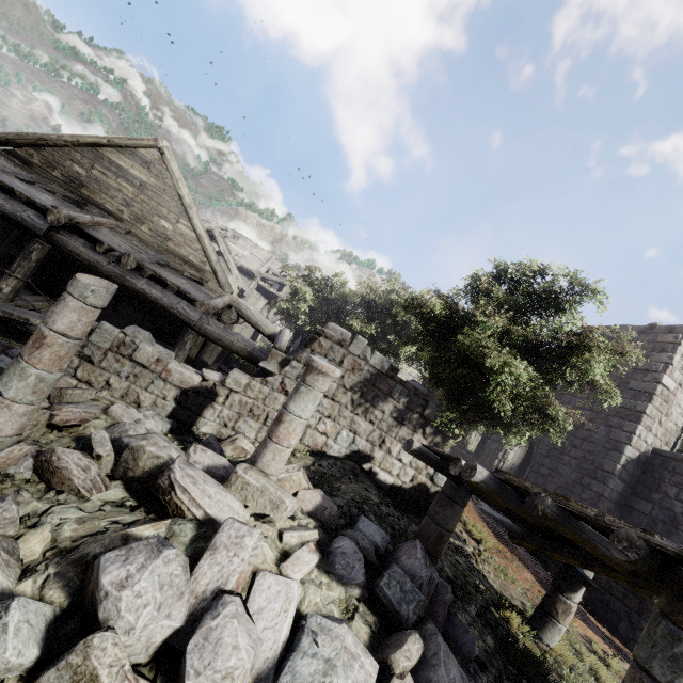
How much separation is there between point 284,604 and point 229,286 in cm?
1006

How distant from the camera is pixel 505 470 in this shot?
1647 centimetres

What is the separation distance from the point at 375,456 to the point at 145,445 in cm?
550

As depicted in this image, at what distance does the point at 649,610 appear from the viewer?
33.6ft

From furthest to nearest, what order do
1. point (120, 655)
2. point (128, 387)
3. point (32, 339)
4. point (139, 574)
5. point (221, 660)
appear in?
point (128, 387) > point (32, 339) > point (139, 574) > point (221, 660) > point (120, 655)

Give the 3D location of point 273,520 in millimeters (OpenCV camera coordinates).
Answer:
(-927, 2445, 4672)

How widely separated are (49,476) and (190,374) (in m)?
3.20

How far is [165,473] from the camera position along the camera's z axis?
4492 mm

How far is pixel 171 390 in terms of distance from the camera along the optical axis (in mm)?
7402

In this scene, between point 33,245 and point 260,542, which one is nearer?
point 260,542

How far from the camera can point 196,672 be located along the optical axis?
267 cm

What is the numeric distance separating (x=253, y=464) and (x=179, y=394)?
10.1 ft

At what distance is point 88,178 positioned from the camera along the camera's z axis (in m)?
11.0

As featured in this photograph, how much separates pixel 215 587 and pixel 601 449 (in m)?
14.6

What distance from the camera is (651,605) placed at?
33.7ft

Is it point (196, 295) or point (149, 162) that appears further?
point (149, 162)

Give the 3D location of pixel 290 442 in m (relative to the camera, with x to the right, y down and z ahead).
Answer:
(-0.81, 1.61, 5.45)

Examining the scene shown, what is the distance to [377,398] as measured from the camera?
8656 mm

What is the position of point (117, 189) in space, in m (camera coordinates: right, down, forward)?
(-7.27, -4.95, 11.11)

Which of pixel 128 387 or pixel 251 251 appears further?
pixel 251 251

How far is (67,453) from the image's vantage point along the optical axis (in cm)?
455

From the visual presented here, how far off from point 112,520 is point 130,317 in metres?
8.71

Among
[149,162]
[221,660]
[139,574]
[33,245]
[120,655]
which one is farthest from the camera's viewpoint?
[149,162]
